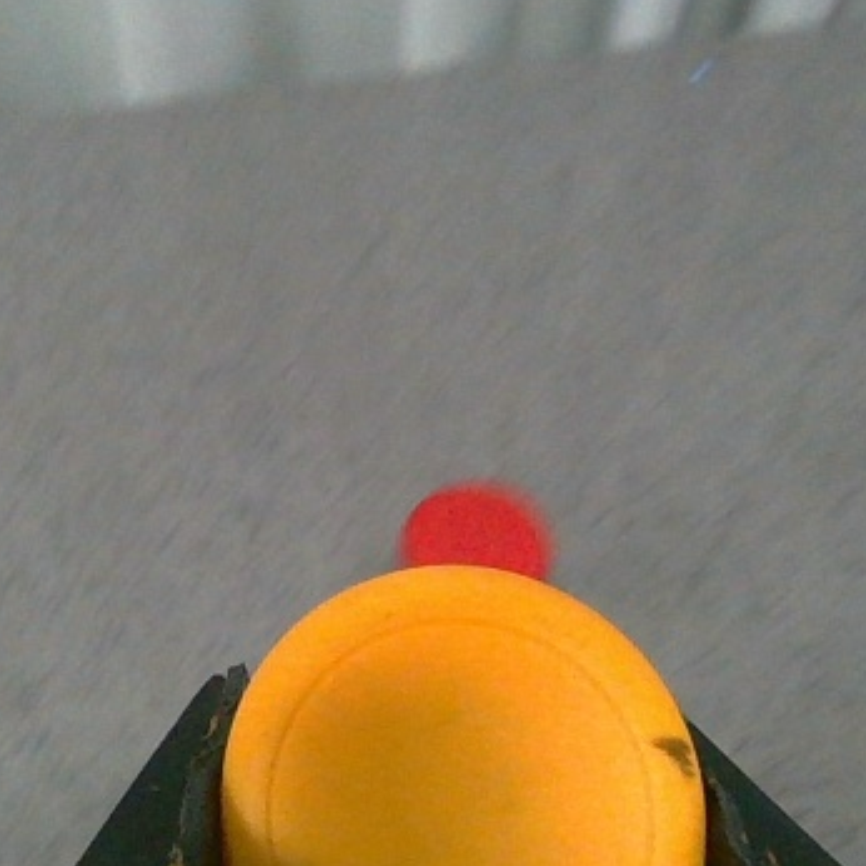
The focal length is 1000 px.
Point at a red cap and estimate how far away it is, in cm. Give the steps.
Location: (471, 531)
Endpoints: (406, 520), (548, 533)
Size in the image = √((548 - 406)² + (533 - 520)²) = 143 px
True size ≈ 3.5 cm
Distance = focal length · true size / size in the image = 1000 · 3.5 / 143 = 24.5 cm
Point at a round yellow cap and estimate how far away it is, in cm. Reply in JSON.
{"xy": [464, 809], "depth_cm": 7.7}
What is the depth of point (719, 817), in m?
0.076
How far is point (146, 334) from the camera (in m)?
0.397
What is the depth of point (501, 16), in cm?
50.4
